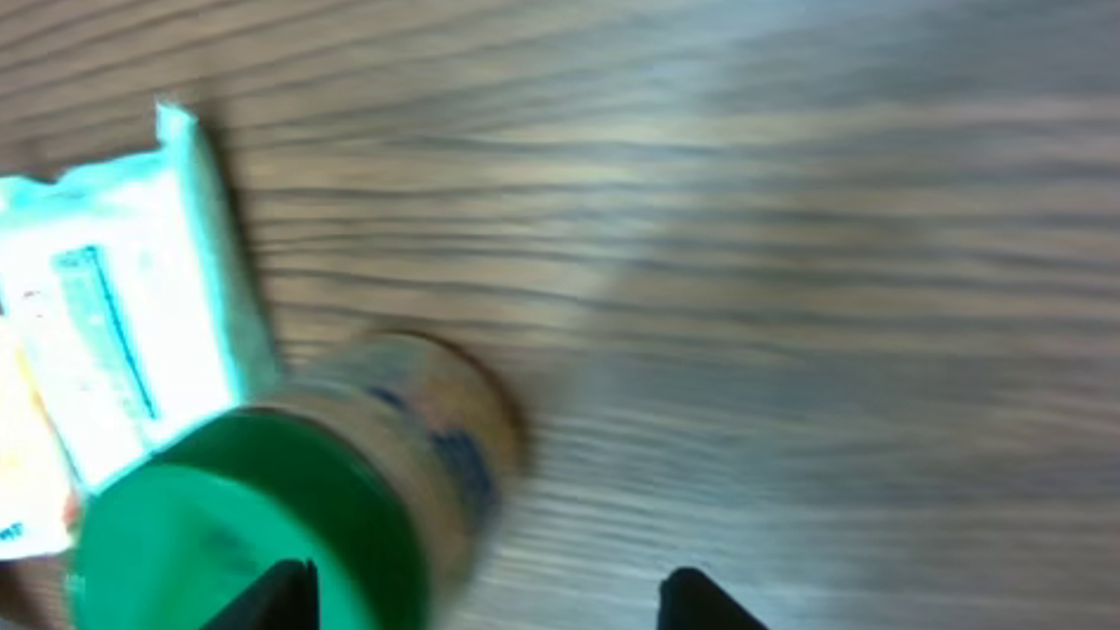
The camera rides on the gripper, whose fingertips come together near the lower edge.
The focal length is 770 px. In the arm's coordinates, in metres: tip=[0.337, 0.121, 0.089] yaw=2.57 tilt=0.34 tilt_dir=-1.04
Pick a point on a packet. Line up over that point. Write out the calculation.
Packet: at (105, 245)
Spot straight below the gripper: (620, 362)
Error right in the image ≈ -0.129 m
Error up in the image ≈ 0.024 m
Image right, in the arm's axes = (cos(yaw), sin(yaw)) = (cos(2.57), sin(2.57)) = (-0.841, 0.541)
Image up, in the arm's axes = (-sin(yaw), cos(yaw)) = (-0.541, -0.841)
Move = error right × image right + error up × image up = -0.129 × (-0.841, 0.541) + 0.024 × (-0.541, -0.841) = (0.096, -0.090) m
Target = tip + move = (0.337, 0.121) + (0.096, -0.090) = (0.433, 0.031) m
Length of the move = √(0.096² + (-0.090)²) = 0.132 m
Lined up to begin with (within 0.02 m)? 0.132 ≥ 0.02, so no
